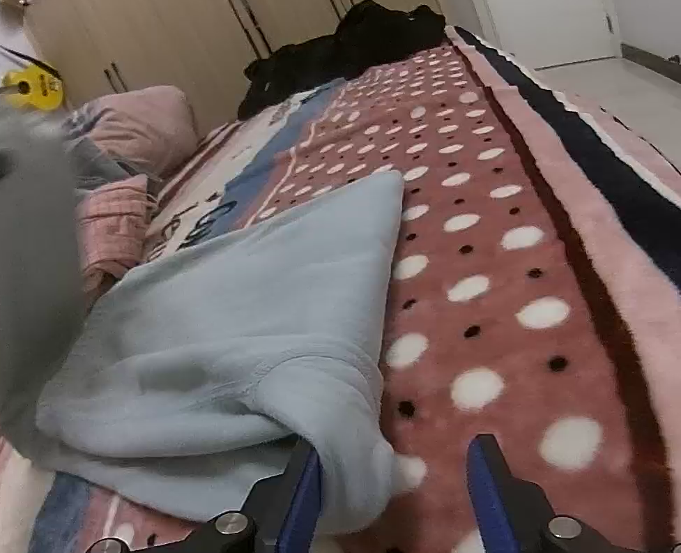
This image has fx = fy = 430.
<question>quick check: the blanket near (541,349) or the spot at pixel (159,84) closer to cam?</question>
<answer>The blanket near (541,349) is in front.</answer>
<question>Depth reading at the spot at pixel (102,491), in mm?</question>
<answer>About 209 mm.</answer>
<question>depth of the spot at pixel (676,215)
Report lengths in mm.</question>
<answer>Close to 164 mm.</answer>
